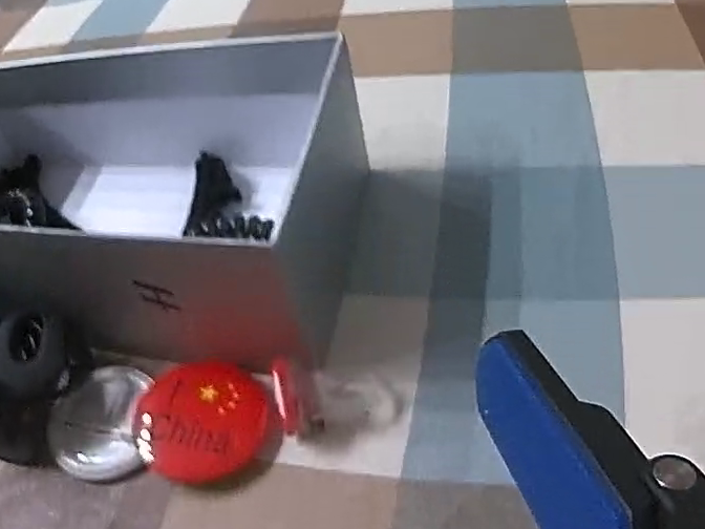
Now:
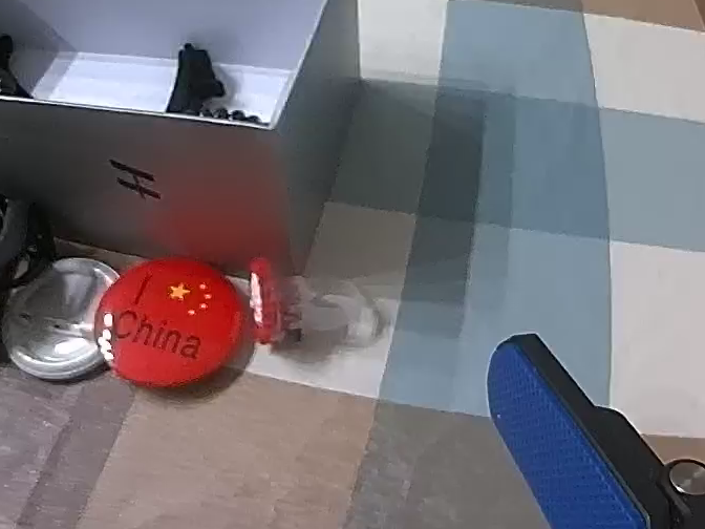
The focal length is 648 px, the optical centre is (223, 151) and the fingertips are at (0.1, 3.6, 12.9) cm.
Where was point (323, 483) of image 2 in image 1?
out of view
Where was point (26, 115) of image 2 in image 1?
[53, 245]
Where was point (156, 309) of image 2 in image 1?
[188, 410]
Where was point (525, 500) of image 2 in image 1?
out of view
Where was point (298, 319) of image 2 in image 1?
[319, 411]
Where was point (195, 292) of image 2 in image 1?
[224, 392]
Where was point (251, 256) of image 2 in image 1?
[272, 356]
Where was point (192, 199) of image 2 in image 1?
[212, 309]
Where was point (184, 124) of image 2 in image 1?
[193, 246]
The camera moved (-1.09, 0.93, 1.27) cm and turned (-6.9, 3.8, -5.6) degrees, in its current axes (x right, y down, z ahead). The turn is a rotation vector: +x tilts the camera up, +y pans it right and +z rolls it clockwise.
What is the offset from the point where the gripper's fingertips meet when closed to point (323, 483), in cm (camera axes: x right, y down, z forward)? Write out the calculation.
Same point in image 1: out of view, so can't triangulate
Depth by eye ≈ 14.4 cm
Right of the camera ≈ 2.5 cm
Down from the camera ≈ 8.2 cm
Offset = (right, down, depth) - fingertips = (2.5, 8.2, 14.4) - (0.1, 3.6, 12.9) = (2.4, 4.6, 1.5) cm
Between the fingers? no
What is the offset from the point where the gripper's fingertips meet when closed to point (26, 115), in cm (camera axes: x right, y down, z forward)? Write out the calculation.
Same point in image 1: (53, 245)
Lens distortion: too large to triangulate
Depth by eye ≈ 17.0 cm
Right of the camera = (x - centre x) · depth / focal length = (26 - 223) · 17.0 / 648 = -5.2 cm
Down from the camera = (y - centre y) · depth / focal length = (115 - 151) · 17.0 / 648 = -0.9 cm
Offset = (right, down, depth) - fingertips = (-5.2, -0.9, 17.0) - (0.1, 3.6, 12.9) = (-5.3, -4.5, 4.1) cm
Between the fingers? no
